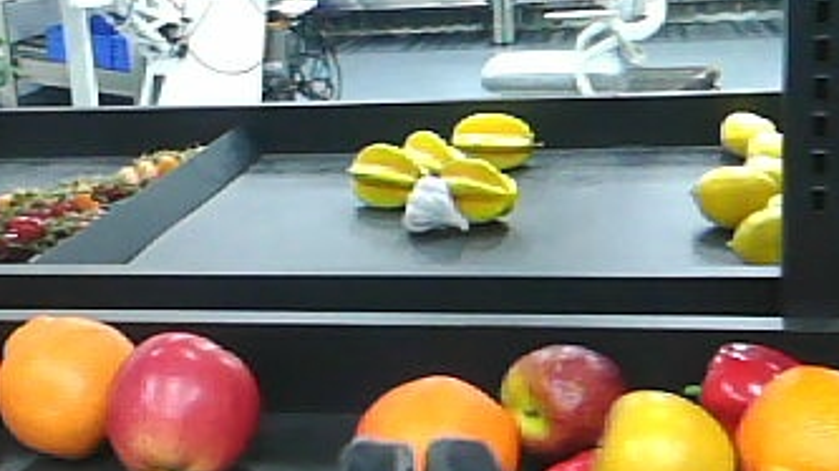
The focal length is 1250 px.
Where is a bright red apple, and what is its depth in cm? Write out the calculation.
Position in the image: (182, 404)
Edges: (109, 409), (260, 409)
Apparent size = 260 - 109 = 151 px
Actual size ~ 9.2 cm
Distance from the camera = focal length * actual size / apparent size = 1250 * 9.2 / 151 = 76.2 cm
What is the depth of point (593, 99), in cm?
158.4
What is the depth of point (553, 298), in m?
0.937
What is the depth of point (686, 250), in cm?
118.3
